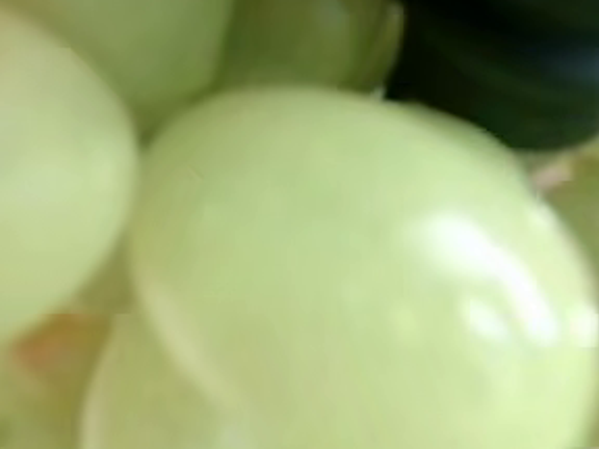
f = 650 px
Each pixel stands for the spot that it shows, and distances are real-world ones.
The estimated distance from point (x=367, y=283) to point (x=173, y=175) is 2.1 cm.
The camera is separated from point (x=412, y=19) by 6.8 cm.
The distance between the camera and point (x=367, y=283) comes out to 5.8 cm.
